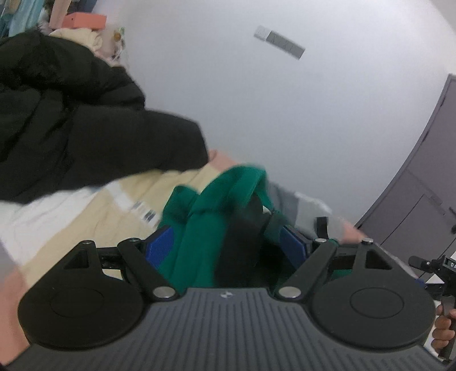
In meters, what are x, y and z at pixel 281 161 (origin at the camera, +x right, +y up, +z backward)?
(0.376, 0.146, -1.564)

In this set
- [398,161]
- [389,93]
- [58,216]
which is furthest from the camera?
[398,161]

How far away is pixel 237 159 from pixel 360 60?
3.942 feet

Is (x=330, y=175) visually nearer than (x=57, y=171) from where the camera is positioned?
No

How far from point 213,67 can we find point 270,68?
380 millimetres

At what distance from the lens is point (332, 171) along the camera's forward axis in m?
1.55

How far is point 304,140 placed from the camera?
1468 millimetres

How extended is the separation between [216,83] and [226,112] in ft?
0.71

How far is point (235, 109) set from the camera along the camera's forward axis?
1.42m

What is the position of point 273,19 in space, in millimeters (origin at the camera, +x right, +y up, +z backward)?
(284, 1078, -1089)

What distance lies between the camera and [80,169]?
0.889 feet

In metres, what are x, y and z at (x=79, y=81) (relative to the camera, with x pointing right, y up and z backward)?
(-0.317, 0.209, -0.324)

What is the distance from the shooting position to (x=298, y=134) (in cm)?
145.2

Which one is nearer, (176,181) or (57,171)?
(57,171)

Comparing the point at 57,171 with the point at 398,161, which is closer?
the point at 57,171

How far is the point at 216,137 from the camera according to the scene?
152.5 cm

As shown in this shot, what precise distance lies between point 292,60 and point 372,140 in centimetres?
88.2

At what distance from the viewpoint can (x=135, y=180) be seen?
1.191 ft

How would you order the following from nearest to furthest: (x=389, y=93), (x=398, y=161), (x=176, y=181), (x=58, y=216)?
1. (x=58, y=216)
2. (x=176, y=181)
3. (x=389, y=93)
4. (x=398, y=161)

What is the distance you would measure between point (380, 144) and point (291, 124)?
79.1 centimetres

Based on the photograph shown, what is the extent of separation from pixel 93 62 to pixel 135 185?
319 millimetres

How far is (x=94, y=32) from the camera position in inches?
39.62

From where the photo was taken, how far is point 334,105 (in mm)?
1319
